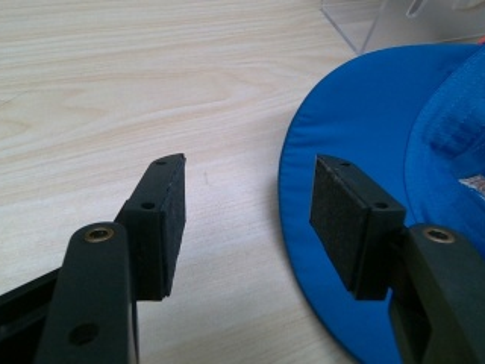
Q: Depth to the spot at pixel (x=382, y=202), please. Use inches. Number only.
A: 3.1
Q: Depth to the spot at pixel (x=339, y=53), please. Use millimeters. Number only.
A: 238
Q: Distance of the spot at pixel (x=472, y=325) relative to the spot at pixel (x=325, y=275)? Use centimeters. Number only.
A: 9.3
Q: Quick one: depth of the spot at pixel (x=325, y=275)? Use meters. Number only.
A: 0.141
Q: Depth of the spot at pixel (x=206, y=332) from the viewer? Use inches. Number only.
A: 4.9
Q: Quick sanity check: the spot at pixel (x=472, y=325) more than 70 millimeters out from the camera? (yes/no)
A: No
